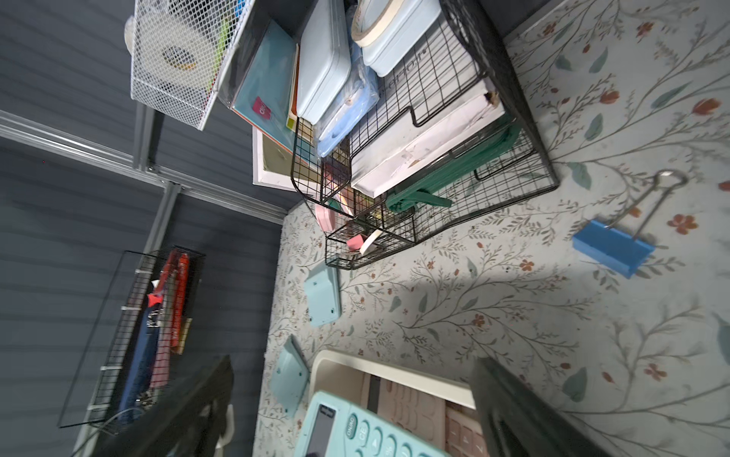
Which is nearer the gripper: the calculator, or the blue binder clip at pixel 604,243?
The calculator sits closer.

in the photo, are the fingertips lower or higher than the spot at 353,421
The fingertips are higher in the photo.

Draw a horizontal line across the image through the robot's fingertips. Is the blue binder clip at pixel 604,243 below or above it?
In the image, the blue binder clip at pixel 604,243 is above the robot's fingertips.

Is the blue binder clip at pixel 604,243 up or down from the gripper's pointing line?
You'd move down.

